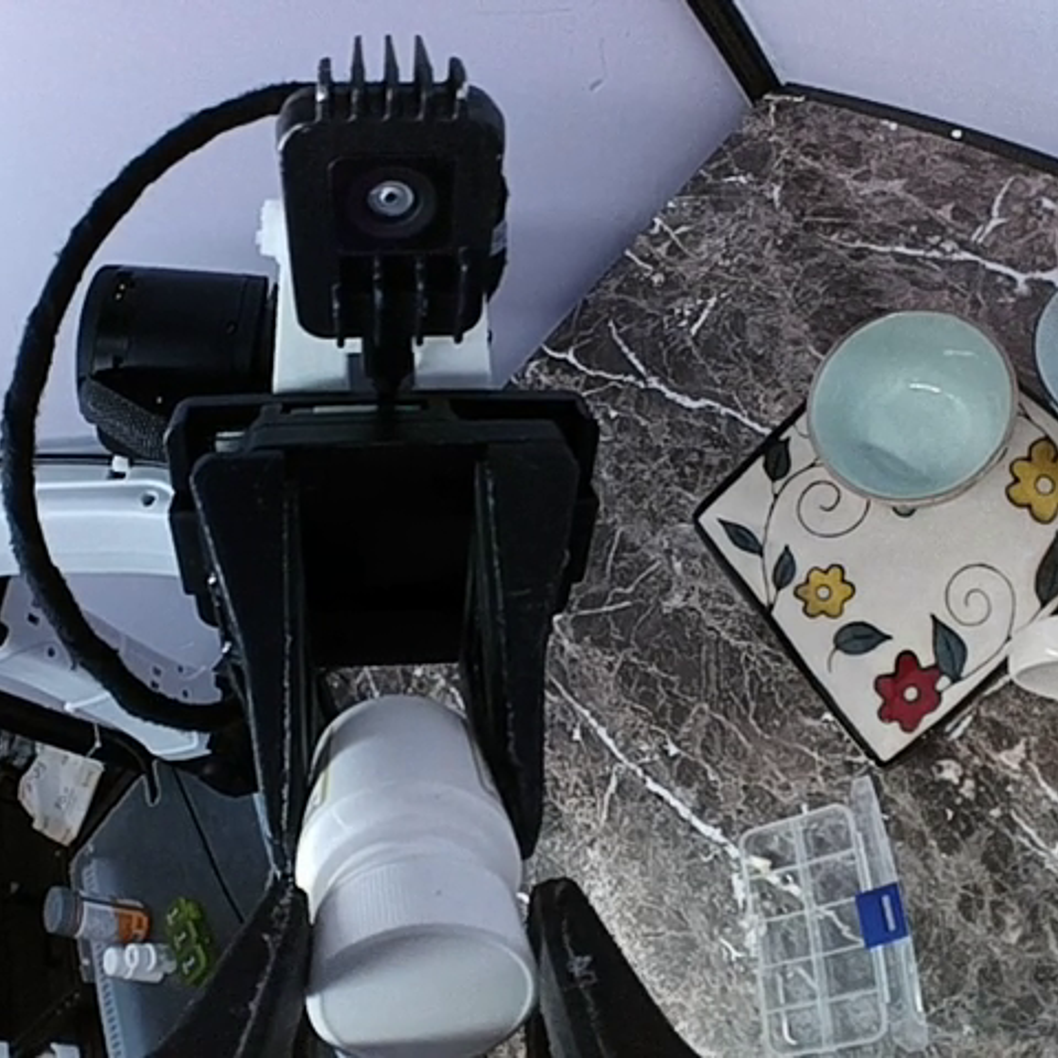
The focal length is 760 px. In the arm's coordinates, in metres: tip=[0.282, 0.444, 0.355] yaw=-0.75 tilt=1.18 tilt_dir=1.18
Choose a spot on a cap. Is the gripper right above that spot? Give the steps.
Cap: at (417, 882)
Going straight down, the gripper lands at: (863, 915)
Error right in the picture ≈ 0.011 m, ignoring height (the point only appears left of the landing spot because of the viewpoint)
Error up in the picture ≈ 0.002 m
Picture right, in the arm's axes = (cos(yaw), sin(yaw)) = (cos(-0.75), sin(-0.75)) = (0.732, -0.682)
Picture up, in the arm's axes = (-sin(yaw), cos(yaw)) = (0.682, 0.732)
Move = error right · picture right + error up · picture up = 0.011 · (0.732, -0.682) + 0.002 · (0.682, 0.732) = (0.009, -0.006) m
Goal = tip + move = (0.282, 0.444) + (0.009, -0.006) = (0.291, 0.438) m
Length of the move = √(0.009² + (-0.006)²) = 0.011 m
Lined up (within 0.02 m)? 0.011 < 0.02, so yes
